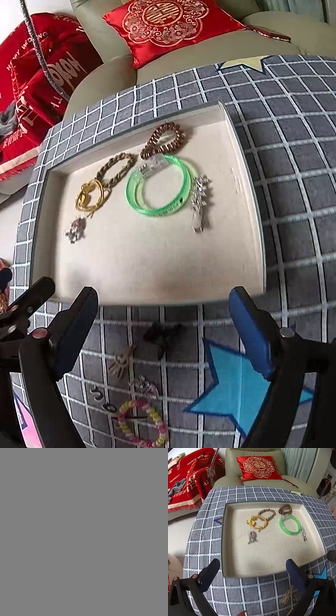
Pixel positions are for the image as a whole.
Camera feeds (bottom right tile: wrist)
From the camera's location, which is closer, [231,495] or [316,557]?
[316,557]

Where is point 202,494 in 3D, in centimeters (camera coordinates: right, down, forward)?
(-47.5, -36.1, 59.5)

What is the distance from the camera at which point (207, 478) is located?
1.771 feet

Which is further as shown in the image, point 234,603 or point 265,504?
point 265,504

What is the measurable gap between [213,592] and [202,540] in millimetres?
148

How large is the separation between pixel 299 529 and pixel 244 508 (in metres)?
0.194

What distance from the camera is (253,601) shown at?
0.131 metres

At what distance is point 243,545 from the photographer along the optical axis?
199 millimetres

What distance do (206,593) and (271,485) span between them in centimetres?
74.4

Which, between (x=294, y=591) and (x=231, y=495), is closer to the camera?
(x=294, y=591)

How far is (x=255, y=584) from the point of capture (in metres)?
0.155

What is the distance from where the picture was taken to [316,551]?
0.197 meters

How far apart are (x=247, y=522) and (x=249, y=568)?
126 mm

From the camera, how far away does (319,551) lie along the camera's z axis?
0.188 meters

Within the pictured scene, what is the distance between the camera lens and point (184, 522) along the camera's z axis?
90.2 centimetres

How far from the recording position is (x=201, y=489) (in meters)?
0.556

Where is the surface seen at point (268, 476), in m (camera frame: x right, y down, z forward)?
(0.155, -0.535, 0.628)
